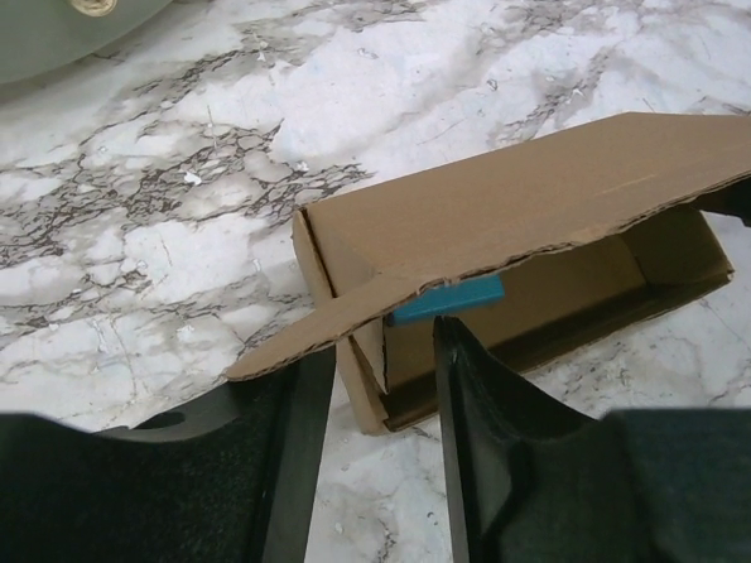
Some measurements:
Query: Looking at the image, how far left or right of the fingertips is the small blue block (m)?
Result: 0.043 metres to the right.
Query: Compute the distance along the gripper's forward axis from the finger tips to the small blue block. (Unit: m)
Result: 0.058 metres.
